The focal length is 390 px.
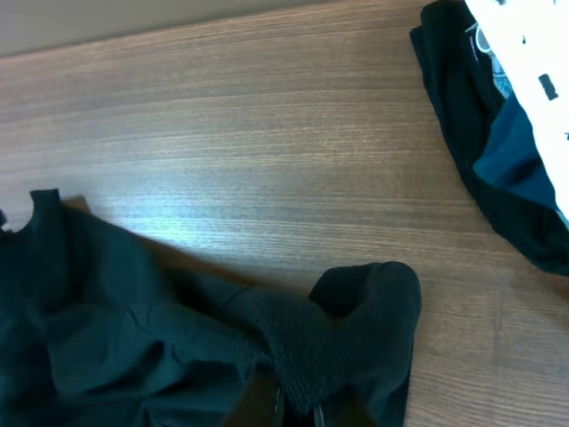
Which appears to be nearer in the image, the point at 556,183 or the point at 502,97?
the point at 556,183

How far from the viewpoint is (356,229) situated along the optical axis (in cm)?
33.5

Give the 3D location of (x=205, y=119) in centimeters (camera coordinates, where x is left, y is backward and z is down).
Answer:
(8.3, -41.5, -10.0)

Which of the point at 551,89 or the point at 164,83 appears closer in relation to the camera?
the point at 551,89

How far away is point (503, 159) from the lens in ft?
0.761

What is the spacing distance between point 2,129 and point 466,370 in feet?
1.993

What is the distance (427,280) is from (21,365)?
0.416 metres

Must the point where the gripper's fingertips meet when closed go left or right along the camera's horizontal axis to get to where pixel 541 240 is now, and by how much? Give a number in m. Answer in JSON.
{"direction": "right", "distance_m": 0.170}

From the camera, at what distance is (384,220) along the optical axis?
328 millimetres

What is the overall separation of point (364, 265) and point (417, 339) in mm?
72

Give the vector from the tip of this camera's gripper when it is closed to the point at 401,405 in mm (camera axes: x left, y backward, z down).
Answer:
(-85, -194, 112)

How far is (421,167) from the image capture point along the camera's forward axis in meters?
0.327

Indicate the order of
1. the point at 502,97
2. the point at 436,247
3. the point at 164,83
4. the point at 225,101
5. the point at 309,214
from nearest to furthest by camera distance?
the point at 502,97 < the point at 436,247 < the point at 309,214 < the point at 225,101 < the point at 164,83

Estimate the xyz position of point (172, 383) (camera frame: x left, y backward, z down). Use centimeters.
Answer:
(9.9, -34.8, 15.2)

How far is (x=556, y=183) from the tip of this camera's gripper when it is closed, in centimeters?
17.4

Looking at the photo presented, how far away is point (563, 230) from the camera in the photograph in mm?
242

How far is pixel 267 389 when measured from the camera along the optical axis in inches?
2.57

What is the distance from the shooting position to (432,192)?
1.047ft

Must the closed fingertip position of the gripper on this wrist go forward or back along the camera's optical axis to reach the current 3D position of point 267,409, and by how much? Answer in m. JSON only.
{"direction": "back", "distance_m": 0.036}

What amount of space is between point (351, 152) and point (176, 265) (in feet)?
0.670

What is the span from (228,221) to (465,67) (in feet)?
0.823

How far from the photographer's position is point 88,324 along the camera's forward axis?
1.283ft

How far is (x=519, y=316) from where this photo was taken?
0.913ft

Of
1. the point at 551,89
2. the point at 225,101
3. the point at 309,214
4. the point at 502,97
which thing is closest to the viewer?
the point at 551,89

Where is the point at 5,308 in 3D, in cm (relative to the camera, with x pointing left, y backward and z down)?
(29.7, -42.4, 10.2)

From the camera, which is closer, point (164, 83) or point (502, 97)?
point (502, 97)
